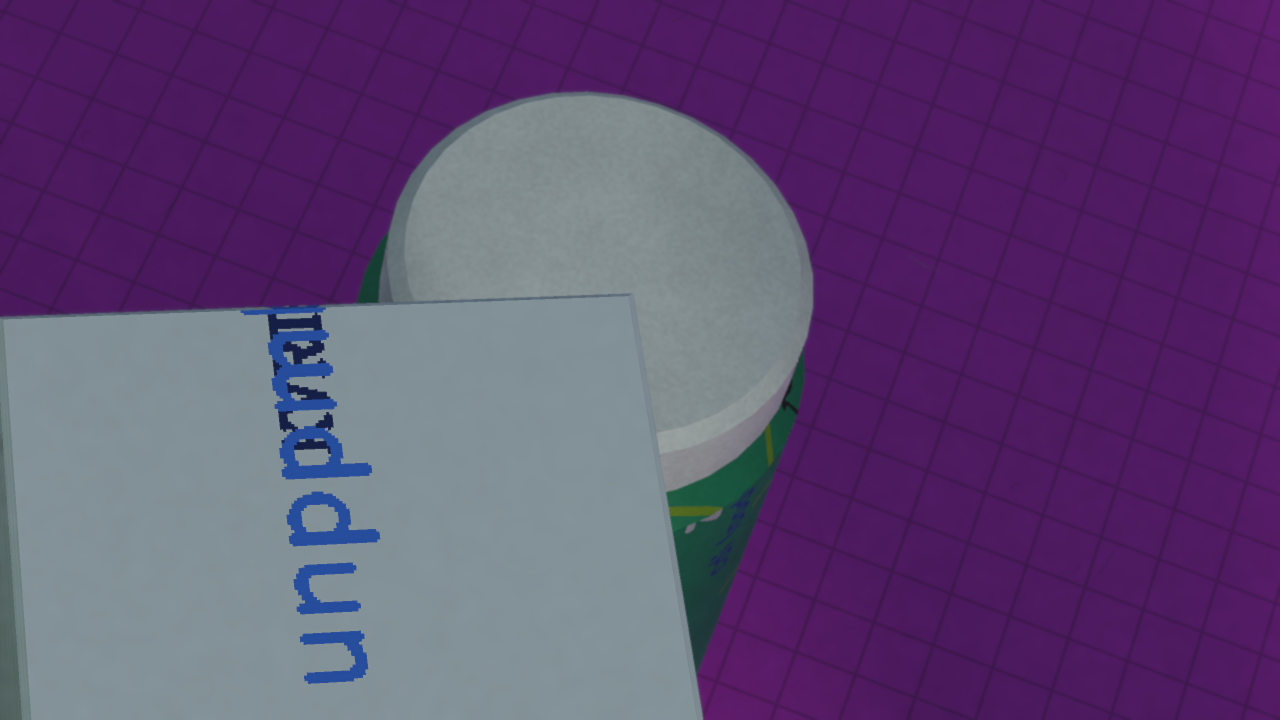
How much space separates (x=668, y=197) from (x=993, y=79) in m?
0.191

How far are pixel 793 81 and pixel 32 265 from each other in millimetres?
137

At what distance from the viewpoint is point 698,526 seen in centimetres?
51.0

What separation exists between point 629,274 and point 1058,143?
7.79 inches

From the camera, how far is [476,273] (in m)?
0.498

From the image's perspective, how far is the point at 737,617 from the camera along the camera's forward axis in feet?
2.051

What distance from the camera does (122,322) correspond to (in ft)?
1.263

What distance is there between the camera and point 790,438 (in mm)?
644

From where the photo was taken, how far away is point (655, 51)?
680 mm

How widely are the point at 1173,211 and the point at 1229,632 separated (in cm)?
8.2

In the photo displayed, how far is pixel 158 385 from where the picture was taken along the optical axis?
15.03 inches

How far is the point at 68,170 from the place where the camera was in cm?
64.8

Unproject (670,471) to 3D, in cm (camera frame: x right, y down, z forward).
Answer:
(0.4, 1.4, 49.7)

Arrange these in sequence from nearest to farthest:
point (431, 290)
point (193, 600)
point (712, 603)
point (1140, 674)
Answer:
point (193, 600) → point (431, 290) → point (712, 603) → point (1140, 674)

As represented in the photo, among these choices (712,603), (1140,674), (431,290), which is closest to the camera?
(431,290)

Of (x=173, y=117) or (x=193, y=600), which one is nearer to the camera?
(x=193, y=600)

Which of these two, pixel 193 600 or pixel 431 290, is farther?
pixel 431 290

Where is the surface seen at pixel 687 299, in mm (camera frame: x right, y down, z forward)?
(6, -8, 501)

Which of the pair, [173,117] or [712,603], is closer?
[712,603]

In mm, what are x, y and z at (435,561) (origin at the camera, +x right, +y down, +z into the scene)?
(-20, 19, 377)

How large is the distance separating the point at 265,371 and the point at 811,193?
0.294 metres

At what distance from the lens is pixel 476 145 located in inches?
20.02
